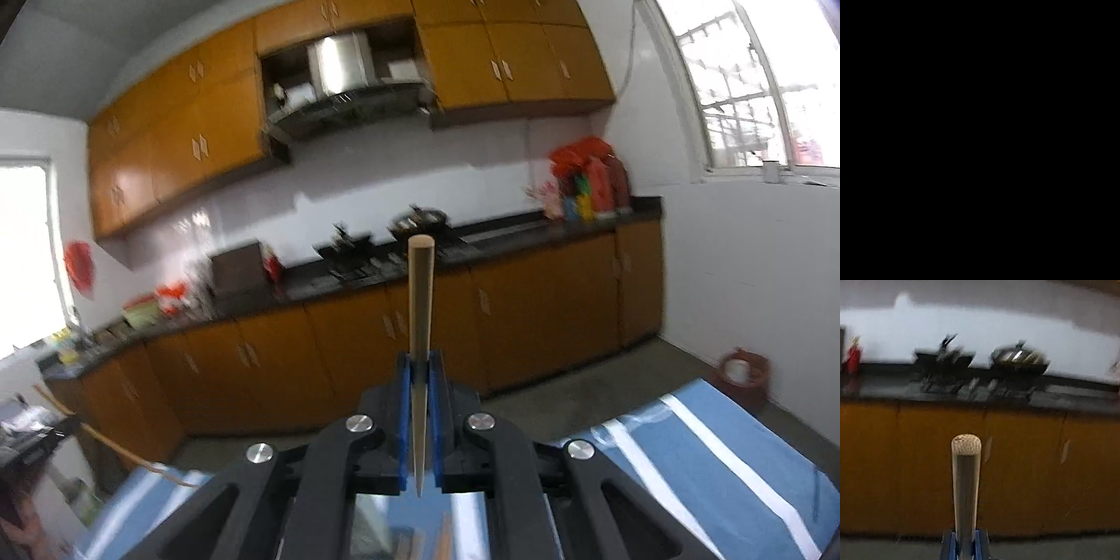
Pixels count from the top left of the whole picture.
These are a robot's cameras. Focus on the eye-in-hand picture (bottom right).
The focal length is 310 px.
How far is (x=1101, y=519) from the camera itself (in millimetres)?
1654

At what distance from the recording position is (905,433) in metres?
1.361

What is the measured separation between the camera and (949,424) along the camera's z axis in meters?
1.384

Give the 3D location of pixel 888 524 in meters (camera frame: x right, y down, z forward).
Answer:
(-0.457, 0.511, 1.460)

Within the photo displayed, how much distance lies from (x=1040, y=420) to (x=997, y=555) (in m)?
0.709

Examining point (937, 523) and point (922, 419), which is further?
point (937, 523)

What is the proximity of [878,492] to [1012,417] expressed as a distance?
0.717 meters

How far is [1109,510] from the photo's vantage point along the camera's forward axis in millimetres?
1648

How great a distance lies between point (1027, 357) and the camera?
5.143ft

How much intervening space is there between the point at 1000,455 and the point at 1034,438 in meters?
0.179

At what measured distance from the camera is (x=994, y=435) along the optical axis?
1.428m

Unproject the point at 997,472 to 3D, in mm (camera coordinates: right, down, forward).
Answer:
(80, 244, 1473)

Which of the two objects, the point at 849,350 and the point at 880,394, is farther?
the point at 849,350

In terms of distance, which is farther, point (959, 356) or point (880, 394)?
point (959, 356)

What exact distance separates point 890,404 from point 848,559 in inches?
30.08

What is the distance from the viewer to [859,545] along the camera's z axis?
142.5cm

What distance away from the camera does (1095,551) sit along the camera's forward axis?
1.572 m
